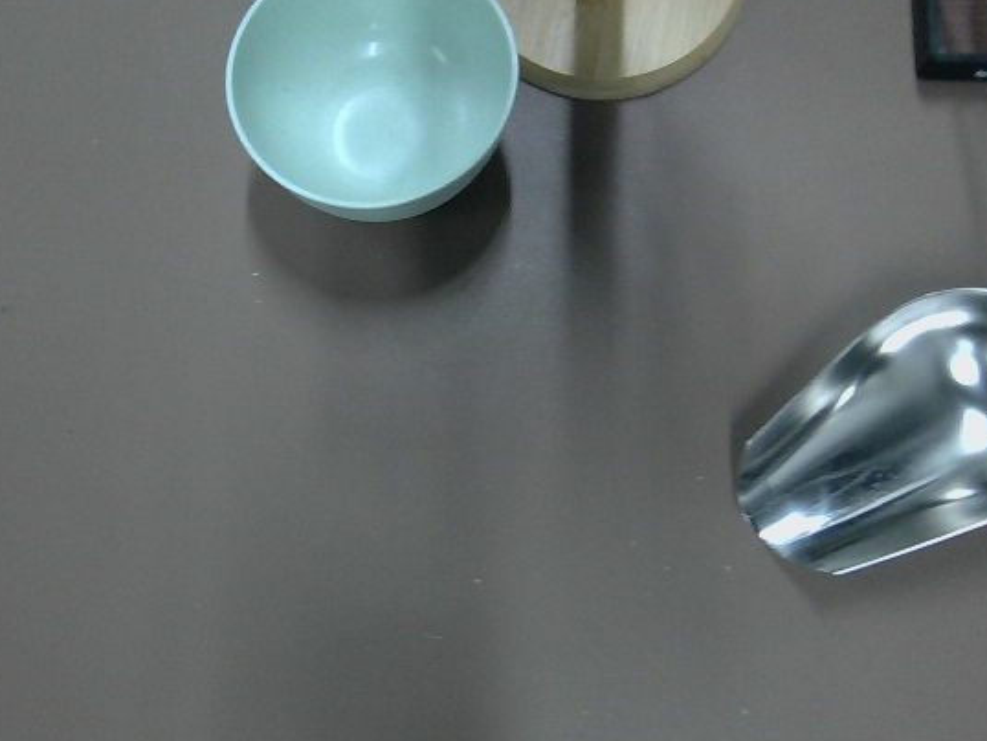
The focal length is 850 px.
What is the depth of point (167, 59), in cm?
45.3
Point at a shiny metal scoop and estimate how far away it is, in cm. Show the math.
Location: (903, 398)
Opposite edges: (864, 332), (940, 540)
Span in the image = sqrt((940 - 864)^2 + (540 - 332)^2) = 221 px
True span: about 9.3 cm
Depth = focal length * true span / span in the image = 850 * 9.3 / 221 = 35.8 cm
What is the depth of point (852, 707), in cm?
36.9
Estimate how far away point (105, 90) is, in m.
0.452
